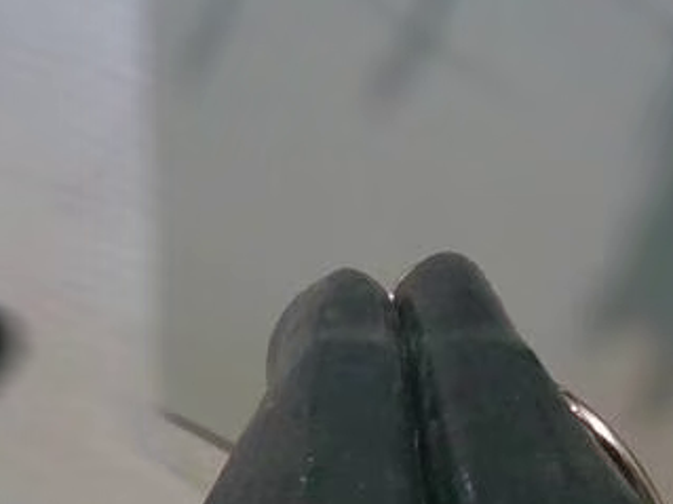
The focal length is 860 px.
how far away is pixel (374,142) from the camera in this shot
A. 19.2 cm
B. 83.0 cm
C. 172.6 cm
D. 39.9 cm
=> A
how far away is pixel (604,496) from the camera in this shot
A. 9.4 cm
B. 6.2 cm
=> B
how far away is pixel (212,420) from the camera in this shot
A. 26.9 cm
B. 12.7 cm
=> A
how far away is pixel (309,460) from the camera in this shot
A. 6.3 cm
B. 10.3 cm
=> A
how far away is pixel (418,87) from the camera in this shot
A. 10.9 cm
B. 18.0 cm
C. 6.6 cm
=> B
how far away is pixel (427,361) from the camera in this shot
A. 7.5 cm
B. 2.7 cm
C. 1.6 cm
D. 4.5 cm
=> A
